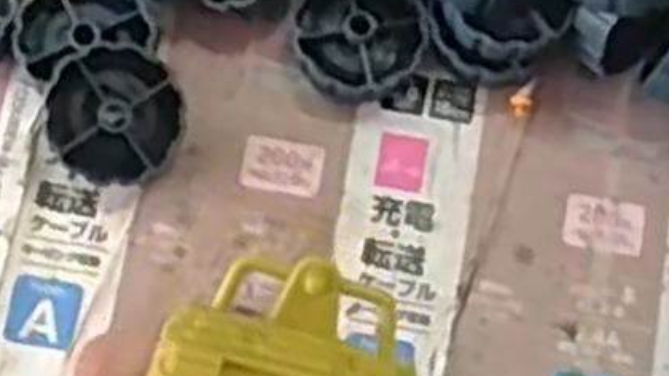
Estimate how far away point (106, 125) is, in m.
0.345
